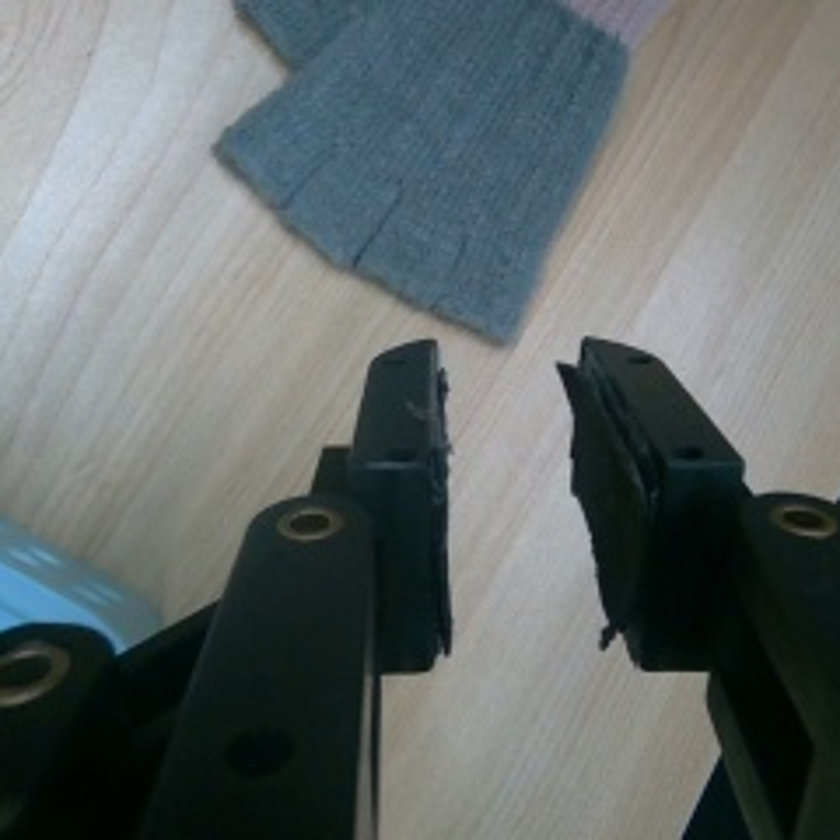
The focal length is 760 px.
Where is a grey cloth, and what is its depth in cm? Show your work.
Pixel: (418, 145)
Edges: (297, 70), (572, 192)
Size in the image = √((572 − 297)² + (192 − 70)²) = 301 px
Actual size ≈ 8.5 cm
Distance from the camera = focal length × actual size ÷ size in the image = 760 × 8.5 ÷ 301 = 21.5 cm
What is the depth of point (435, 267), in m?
0.210
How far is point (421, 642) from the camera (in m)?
0.089
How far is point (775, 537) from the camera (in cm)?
7.2
